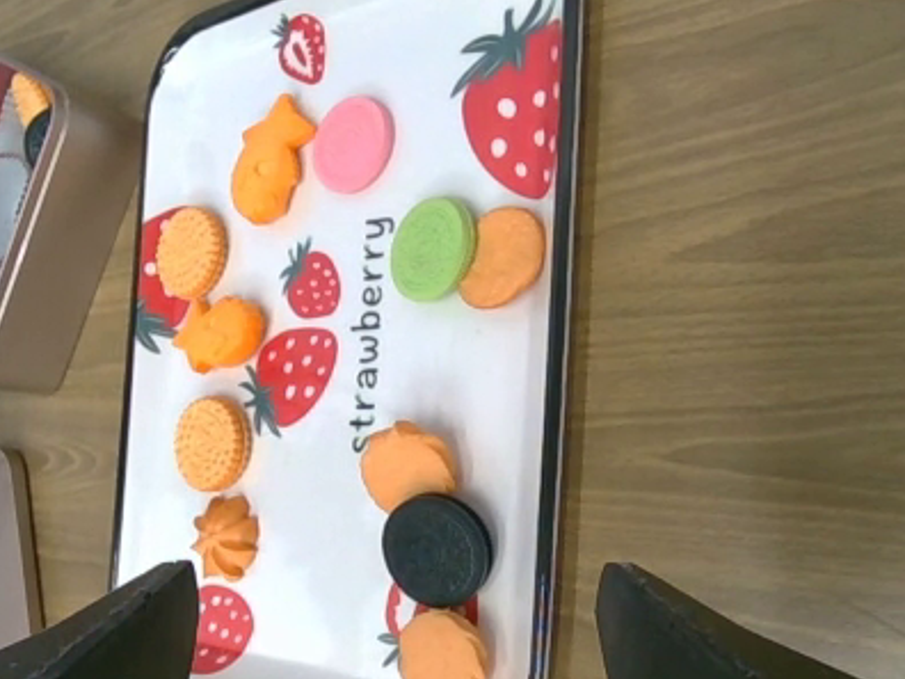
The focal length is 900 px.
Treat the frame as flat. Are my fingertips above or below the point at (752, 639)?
In the frame, the fingertips are above the point at (752, 639).
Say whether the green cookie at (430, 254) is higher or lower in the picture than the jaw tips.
In the picture, the green cookie at (430, 254) appears higher than the jaw tips.
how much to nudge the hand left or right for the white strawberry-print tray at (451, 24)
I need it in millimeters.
Should be 24 mm to the right.
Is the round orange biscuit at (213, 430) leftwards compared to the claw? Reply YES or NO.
YES
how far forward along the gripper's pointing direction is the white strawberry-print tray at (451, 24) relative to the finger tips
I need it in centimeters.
30.8 cm more.
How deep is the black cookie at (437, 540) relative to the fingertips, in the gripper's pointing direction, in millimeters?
Looks like 111 mm.
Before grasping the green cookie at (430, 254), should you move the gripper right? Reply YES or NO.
YES
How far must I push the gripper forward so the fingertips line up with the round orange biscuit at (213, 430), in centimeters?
20.7 cm in the pointing direction.
